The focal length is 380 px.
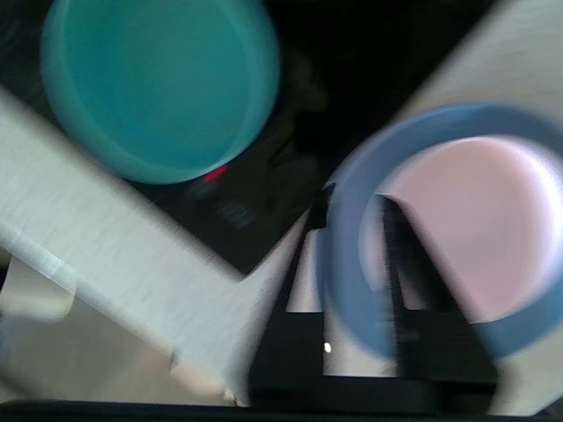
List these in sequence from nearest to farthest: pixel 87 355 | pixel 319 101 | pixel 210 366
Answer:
pixel 319 101 → pixel 210 366 → pixel 87 355

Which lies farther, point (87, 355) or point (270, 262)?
point (87, 355)

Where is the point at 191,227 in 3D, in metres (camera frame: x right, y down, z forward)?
(-0.068, 0.012, 0.301)

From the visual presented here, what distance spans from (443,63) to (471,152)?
6.2 cm

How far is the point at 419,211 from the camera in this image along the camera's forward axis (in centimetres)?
26.0

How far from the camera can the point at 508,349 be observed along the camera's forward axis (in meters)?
0.257

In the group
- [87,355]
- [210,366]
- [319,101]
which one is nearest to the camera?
[319,101]

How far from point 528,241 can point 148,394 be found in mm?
1571

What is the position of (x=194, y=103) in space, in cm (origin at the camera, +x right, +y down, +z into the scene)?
(-5.6, -7.1, 25.8)

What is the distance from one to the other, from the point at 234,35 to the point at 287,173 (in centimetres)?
9.6

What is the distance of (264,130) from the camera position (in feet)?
0.877

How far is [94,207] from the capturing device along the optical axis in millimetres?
308

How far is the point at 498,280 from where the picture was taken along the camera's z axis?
0.858ft

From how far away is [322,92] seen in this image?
0.834 ft

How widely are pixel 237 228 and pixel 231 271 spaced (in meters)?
0.040

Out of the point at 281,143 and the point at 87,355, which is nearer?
the point at 281,143

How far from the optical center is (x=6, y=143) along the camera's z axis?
0.297 m

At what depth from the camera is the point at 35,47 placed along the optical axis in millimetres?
270

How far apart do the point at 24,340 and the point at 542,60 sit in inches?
70.13

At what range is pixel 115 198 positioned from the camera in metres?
0.303

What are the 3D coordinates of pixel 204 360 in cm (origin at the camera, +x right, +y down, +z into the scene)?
(-6.8, 13.5, 34.9)

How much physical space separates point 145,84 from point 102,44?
3.1 centimetres

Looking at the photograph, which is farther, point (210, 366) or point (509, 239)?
point (210, 366)
